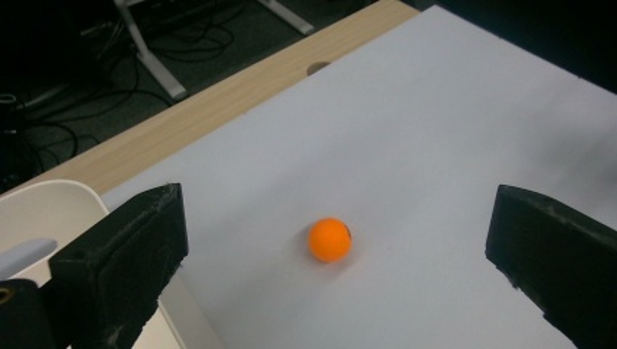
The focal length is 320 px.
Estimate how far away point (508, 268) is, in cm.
8.0
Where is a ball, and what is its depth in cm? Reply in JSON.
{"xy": [329, 239], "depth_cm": 28.4}
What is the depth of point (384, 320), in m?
0.280
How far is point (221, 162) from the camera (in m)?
0.378
